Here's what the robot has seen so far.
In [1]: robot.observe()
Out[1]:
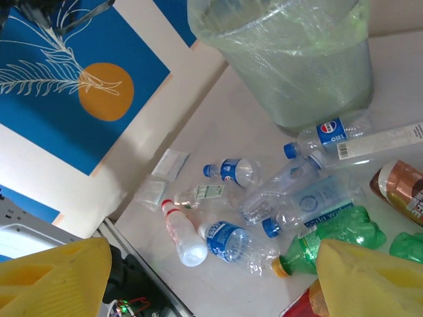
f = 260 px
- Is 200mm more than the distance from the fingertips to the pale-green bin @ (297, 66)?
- No.
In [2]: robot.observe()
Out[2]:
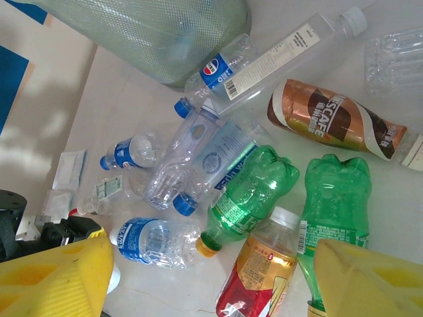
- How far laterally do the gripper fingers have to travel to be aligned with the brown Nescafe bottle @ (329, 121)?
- Right by 119mm.
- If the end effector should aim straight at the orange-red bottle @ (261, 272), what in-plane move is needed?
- Right by 48mm / down by 142mm.
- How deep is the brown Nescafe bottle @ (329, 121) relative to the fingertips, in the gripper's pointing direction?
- 184mm.
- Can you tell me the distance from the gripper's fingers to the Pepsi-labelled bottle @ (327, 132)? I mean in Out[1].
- 420mm.
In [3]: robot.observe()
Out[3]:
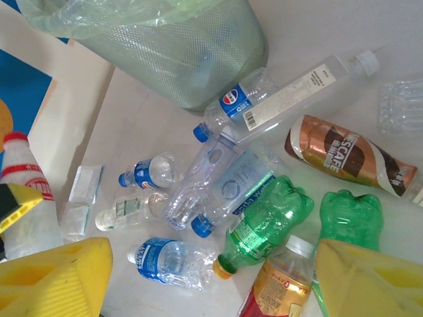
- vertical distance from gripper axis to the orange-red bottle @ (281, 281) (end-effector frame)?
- Down by 169mm.
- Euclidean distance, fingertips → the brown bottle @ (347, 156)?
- 243mm.
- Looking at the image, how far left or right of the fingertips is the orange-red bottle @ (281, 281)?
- Right by 73mm.
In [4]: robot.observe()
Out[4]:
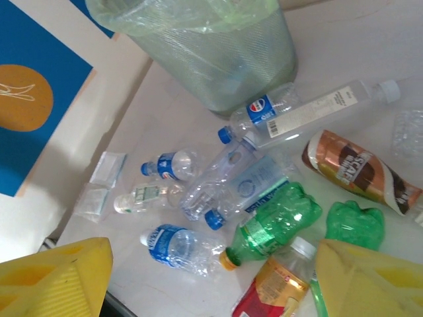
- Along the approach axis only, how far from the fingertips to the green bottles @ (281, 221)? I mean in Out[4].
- 193mm.
